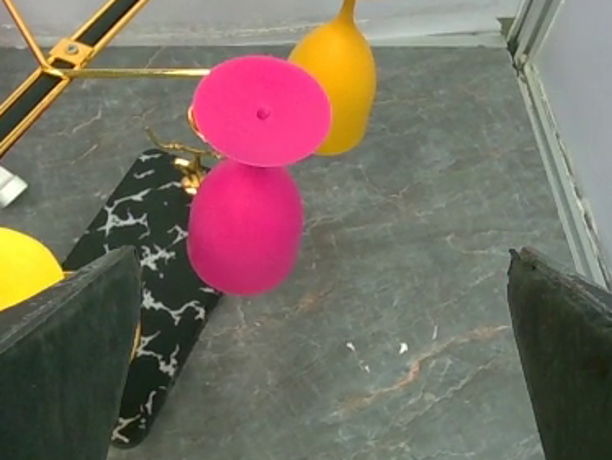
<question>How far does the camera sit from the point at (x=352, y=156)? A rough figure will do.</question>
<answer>From the lens, the point at (x=352, y=156) is about 68 cm away.</answer>
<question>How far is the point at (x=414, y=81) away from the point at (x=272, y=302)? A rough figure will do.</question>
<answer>In the real scene, the point at (x=414, y=81) and the point at (x=272, y=302) are separated by 32 cm, point to point.</answer>
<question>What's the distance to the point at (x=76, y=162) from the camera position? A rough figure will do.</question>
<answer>The distance between the camera and the point at (x=76, y=162) comes out to 66 cm.</answer>
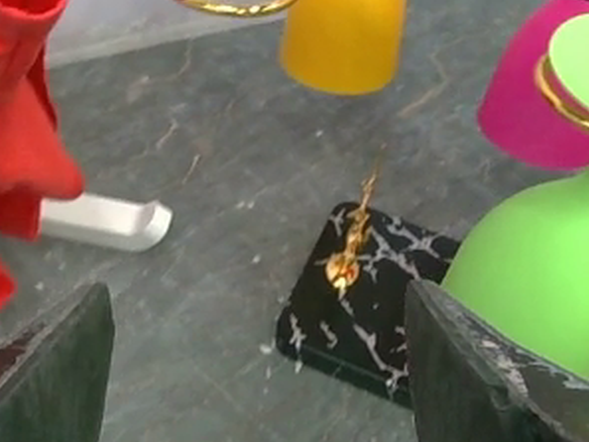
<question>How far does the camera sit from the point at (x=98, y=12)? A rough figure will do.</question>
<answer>From the lens, the point at (x=98, y=12) is about 66 cm away.</answer>
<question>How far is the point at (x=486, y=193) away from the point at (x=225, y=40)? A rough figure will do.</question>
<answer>In the real scene, the point at (x=486, y=193) and the point at (x=225, y=40) are separated by 28 cm, point to point.</answer>
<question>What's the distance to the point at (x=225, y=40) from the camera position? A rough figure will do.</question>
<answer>The distance between the camera and the point at (x=225, y=40) comes out to 73 cm.</answer>
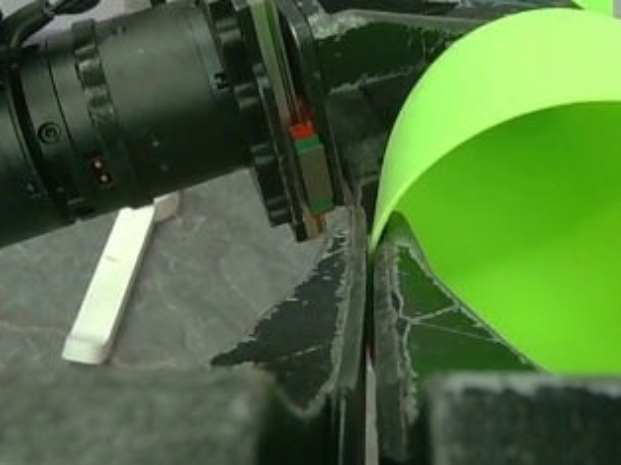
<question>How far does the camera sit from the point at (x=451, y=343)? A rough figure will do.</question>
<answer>From the lens, the point at (x=451, y=343) is about 9 cm away.</answer>
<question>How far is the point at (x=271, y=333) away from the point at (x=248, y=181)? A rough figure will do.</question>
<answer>In the real scene, the point at (x=271, y=333) and the point at (x=248, y=181) are separated by 68 cm, point to point.</answer>
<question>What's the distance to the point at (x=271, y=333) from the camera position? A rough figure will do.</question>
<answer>The distance between the camera and the point at (x=271, y=333) comes out to 9 cm.</answer>
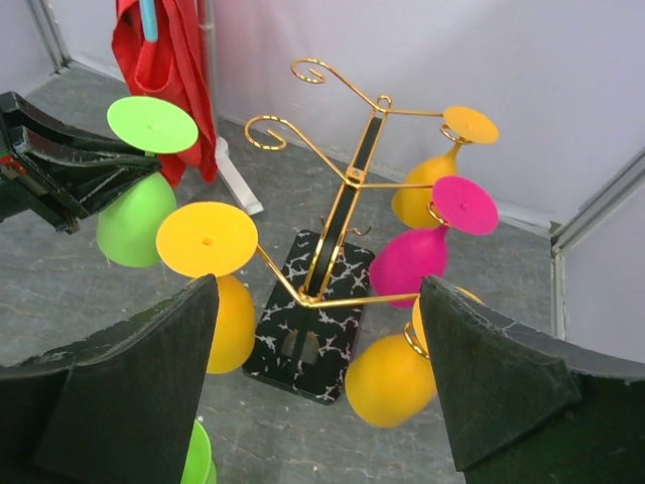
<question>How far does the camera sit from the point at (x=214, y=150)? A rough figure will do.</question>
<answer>From the lens, the point at (x=214, y=150) is about 60 cm away.</answer>
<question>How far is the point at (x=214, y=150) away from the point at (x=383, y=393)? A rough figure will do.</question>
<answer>In the real scene, the point at (x=214, y=150) and the point at (x=383, y=393) are separated by 43 cm, point to point.</answer>
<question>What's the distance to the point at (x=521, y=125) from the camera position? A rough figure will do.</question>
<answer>The distance between the camera and the point at (x=521, y=125) comes out to 66 cm.</answer>
